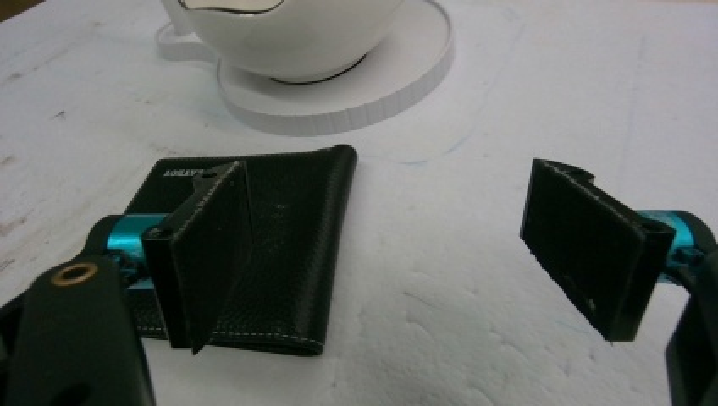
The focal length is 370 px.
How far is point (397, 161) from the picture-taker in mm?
192

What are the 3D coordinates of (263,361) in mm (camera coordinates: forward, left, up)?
(137, 35, -59)

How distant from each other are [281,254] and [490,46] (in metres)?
0.200

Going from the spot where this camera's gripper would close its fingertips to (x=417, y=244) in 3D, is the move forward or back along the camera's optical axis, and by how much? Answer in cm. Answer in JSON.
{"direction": "forward", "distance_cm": 4.7}

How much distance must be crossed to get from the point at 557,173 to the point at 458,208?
75mm

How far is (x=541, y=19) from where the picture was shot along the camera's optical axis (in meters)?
0.259

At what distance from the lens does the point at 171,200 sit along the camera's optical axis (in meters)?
0.175

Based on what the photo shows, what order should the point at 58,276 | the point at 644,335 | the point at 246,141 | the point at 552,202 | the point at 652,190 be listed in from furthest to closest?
the point at 246,141 → the point at 652,190 → the point at 644,335 → the point at 552,202 → the point at 58,276

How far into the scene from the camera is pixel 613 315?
7.6 centimetres

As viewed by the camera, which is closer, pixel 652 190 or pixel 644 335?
pixel 644 335

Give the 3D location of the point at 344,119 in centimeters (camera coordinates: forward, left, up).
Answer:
(20.9, 0.7, 4.8)

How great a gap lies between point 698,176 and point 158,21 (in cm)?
44.4

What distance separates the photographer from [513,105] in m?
0.206

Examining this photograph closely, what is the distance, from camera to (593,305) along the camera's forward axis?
0.268 feet

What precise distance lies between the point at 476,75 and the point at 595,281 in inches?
7.03

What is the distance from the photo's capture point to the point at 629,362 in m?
0.119

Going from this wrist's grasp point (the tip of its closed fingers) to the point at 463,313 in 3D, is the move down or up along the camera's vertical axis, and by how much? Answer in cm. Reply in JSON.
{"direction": "down", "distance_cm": 3.3}

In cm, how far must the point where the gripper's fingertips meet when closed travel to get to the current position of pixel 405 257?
4.8

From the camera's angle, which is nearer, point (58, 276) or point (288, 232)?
point (58, 276)

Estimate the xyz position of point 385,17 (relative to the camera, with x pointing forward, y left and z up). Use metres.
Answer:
(0.195, -0.015, 0.099)

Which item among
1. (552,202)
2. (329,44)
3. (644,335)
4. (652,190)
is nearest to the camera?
(552,202)

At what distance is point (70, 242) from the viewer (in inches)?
7.46

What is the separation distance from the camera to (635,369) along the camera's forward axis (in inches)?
4.63

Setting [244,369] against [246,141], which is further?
[246,141]

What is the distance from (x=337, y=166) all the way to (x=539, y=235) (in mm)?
98

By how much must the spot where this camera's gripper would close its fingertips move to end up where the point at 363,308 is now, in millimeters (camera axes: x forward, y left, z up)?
(32, 7, -33)
